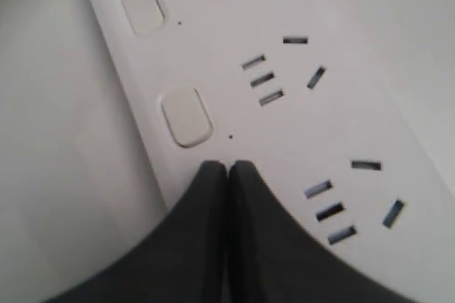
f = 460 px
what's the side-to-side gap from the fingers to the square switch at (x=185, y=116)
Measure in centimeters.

left by 1.2 centimeters

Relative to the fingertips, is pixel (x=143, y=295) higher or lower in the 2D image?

lower

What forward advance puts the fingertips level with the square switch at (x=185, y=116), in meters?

0.023 meters

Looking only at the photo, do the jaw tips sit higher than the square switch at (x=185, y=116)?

no

